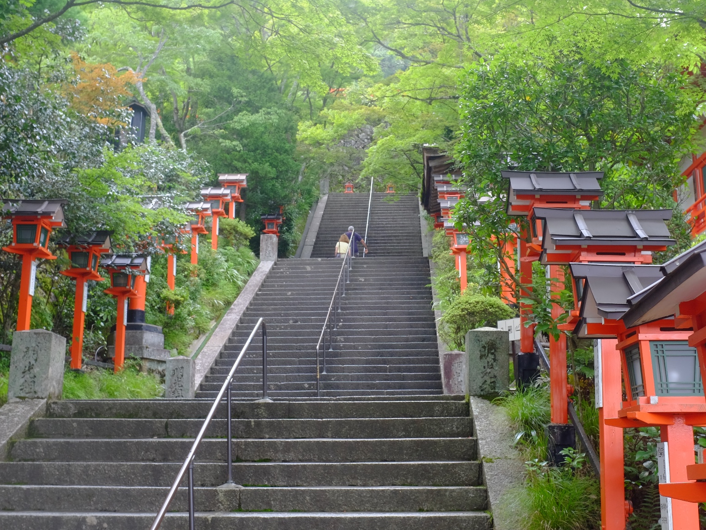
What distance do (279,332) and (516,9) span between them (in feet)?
26.1

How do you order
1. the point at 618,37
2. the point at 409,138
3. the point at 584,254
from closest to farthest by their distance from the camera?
the point at 584,254 → the point at 618,37 → the point at 409,138

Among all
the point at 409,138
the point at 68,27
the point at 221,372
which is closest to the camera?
the point at 68,27

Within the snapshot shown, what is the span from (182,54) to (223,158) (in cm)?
370

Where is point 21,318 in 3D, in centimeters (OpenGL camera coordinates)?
(-405, -65, -875)

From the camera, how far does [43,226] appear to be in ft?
28.8

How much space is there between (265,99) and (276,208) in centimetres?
371

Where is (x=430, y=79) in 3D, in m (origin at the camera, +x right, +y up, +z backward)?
(1.55, 3.72, -14.32)

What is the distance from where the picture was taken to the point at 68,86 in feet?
45.6

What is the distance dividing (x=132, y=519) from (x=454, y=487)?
7.98ft

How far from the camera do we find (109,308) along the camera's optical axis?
1222 centimetres

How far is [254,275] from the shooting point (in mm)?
17908

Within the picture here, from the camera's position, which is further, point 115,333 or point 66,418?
point 115,333

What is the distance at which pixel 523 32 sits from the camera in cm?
723

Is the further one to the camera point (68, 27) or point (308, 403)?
point (68, 27)

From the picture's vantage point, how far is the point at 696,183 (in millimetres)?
15736

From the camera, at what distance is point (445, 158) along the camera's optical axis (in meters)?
16.8

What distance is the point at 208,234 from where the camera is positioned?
20.0 m

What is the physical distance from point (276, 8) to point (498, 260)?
451 centimetres

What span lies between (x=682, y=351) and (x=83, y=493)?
14.9ft

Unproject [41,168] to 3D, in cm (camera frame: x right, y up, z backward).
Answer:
(-425, 131, -979)

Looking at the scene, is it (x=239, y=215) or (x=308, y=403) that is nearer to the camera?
(x=308, y=403)

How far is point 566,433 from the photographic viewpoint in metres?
5.39
